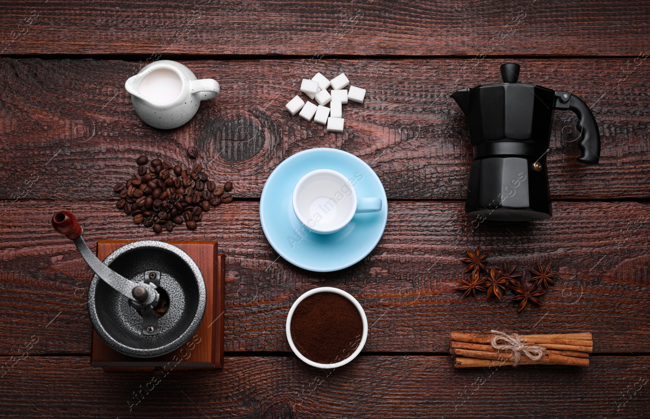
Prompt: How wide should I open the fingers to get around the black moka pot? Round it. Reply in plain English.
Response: 16cm

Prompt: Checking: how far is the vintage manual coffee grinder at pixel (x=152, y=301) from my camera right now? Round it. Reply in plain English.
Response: Maybe 50cm.

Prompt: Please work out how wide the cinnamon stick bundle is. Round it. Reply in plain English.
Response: It measures about 3cm.

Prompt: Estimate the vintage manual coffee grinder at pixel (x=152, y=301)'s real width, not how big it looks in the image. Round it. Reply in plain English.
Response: Just about 14cm.

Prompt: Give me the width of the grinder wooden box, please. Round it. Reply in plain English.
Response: 14cm wide.

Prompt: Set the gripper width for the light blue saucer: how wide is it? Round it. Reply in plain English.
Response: Best guess: 13cm.

